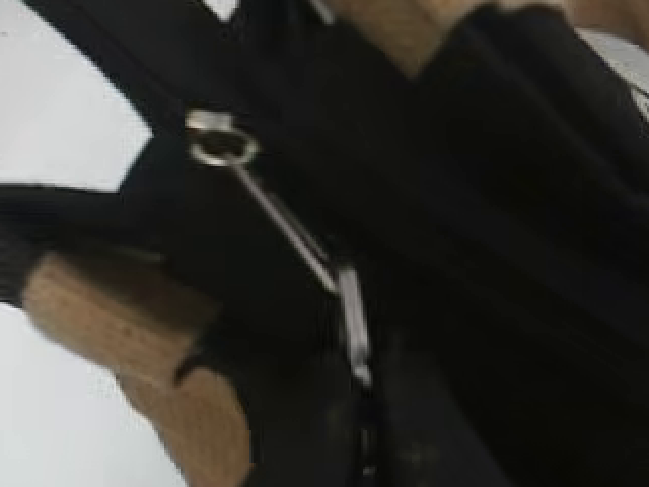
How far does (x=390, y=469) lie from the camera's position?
97 millimetres

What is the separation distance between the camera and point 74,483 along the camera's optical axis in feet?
1.106

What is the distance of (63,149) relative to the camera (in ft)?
1.118

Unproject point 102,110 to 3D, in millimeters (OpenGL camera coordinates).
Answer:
(-74, 45, -339)

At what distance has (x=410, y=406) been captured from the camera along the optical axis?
102 millimetres

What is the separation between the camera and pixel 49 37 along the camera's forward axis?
0.343m

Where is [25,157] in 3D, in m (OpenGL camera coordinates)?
(-0.100, 0.029, -0.342)

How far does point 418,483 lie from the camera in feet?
0.290

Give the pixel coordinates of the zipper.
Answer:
[289, 228]

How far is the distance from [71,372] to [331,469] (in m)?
0.262

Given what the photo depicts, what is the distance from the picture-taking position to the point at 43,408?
339 mm

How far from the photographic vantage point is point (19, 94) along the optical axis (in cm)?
34.3
